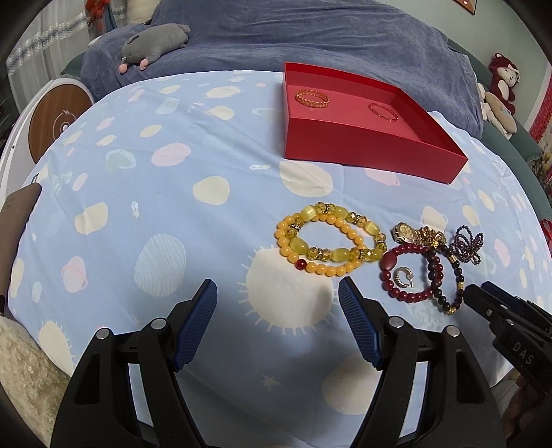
the point at (270, 211) z-depth: 17 centimeters
the point at (308, 88) observed depth: 34 centimeters
the point at (225, 251) distance from lens: 15 centimeters
the point at (379, 231) or the point at (172, 275) farther away: The point at (379, 231)
the point at (442, 135) camera distance: 22 centimeters
the point at (299, 174) distance from viewpoint: 20 centimeters
dist the point at (379, 231) to the point at (308, 88): 32 centimeters
